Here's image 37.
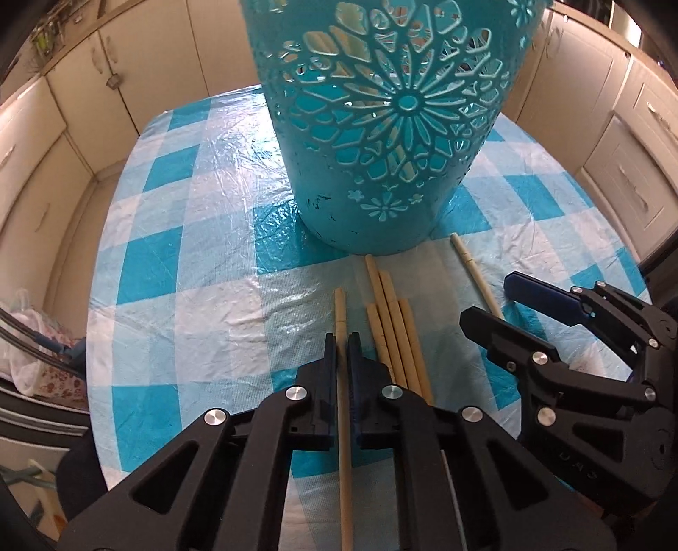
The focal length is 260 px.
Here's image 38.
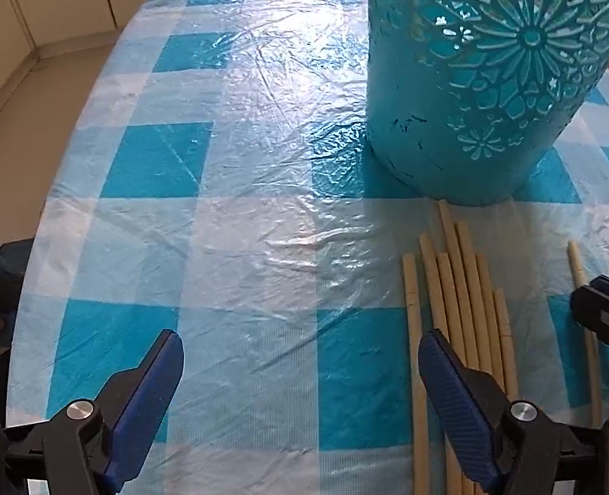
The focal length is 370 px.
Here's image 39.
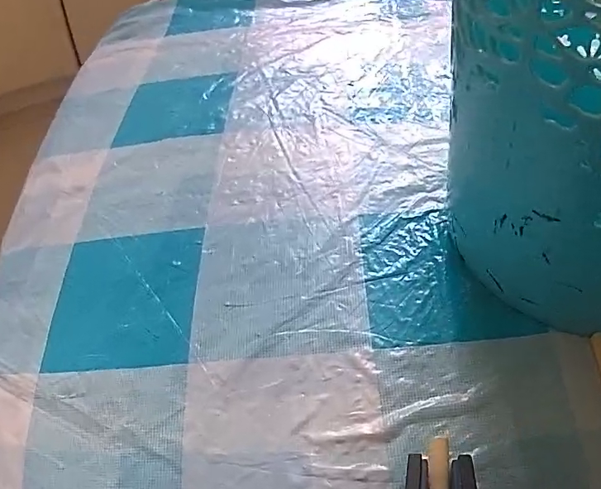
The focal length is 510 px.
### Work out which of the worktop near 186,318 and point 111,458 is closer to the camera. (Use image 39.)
point 111,458

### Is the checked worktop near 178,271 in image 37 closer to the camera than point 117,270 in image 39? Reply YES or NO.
YES

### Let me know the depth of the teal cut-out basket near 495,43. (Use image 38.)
about 9.7 centimetres

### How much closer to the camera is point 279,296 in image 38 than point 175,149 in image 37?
6.1 centimetres

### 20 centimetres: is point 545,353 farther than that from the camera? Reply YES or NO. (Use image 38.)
NO

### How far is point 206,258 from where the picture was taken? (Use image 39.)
about 17.4 centimetres

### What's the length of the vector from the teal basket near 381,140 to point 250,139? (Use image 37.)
about 18.5 centimetres

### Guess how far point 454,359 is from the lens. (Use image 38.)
about 9.5 centimetres

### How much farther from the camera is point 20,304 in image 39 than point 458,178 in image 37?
6.4 centimetres

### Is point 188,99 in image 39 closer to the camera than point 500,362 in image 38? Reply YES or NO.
NO

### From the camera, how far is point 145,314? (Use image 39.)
about 16.2 centimetres

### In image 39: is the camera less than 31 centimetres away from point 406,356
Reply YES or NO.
YES

